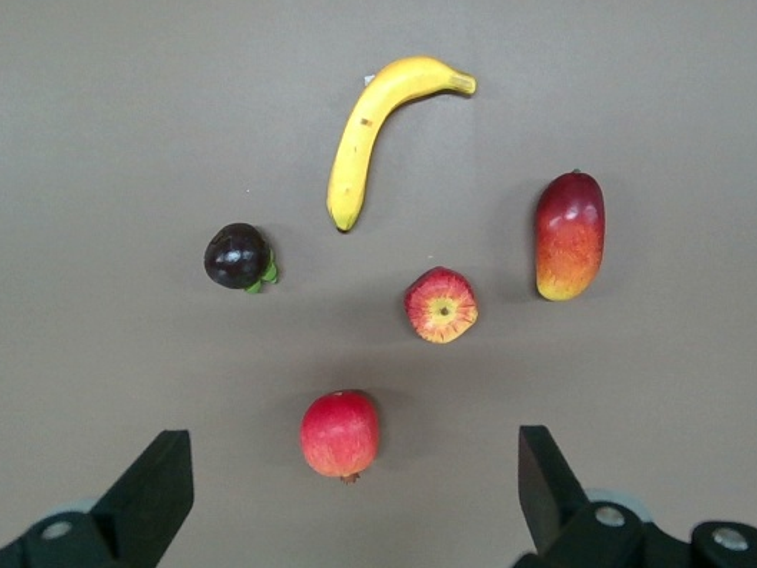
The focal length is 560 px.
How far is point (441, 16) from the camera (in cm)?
53.2
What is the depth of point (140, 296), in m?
0.564
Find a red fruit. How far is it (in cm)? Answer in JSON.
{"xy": [339, 428], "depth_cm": 50.9}
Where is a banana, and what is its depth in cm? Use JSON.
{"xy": [412, 77], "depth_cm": 50.5}
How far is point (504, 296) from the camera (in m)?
0.557
